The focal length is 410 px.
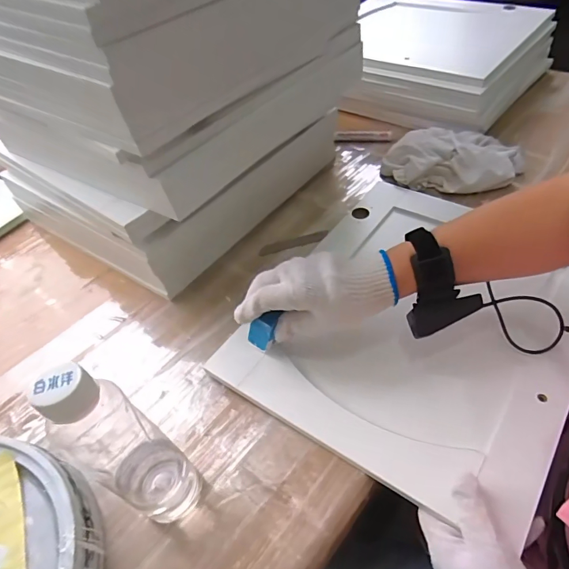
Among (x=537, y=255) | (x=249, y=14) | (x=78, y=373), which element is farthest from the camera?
(x=249, y=14)

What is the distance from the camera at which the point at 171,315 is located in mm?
535

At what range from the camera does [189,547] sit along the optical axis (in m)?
0.34

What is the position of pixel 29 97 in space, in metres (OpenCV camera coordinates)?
(-0.260, -0.191, 0.476)

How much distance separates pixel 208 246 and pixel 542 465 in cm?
45.0

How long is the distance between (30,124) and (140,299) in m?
0.23

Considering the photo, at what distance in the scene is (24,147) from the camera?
57.9 cm

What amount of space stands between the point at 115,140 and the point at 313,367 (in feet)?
0.96

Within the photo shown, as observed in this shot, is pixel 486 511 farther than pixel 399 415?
No

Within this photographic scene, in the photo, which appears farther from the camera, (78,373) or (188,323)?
(188,323)

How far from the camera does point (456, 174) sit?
0.61 metres

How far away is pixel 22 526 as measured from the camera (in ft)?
1.18

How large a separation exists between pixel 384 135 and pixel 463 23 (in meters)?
0.38

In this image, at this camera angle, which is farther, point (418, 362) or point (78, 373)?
point (418, 362)

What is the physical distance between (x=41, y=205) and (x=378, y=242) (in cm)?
47.7

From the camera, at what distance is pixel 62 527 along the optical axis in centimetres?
34.6

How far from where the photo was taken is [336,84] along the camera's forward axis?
0.62m

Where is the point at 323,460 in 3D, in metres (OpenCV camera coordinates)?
(0.038, 0.166, 0.377)

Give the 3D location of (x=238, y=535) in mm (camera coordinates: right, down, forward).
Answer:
(-38, 215, 345)

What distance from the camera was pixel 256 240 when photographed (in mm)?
609

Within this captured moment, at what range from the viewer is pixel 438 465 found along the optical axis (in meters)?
0.34

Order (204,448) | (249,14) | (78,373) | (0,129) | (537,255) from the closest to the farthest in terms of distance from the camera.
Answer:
(78,373) → (537,255) → (204,448) → (249,14) → (0,129)

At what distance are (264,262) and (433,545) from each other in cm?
38.4
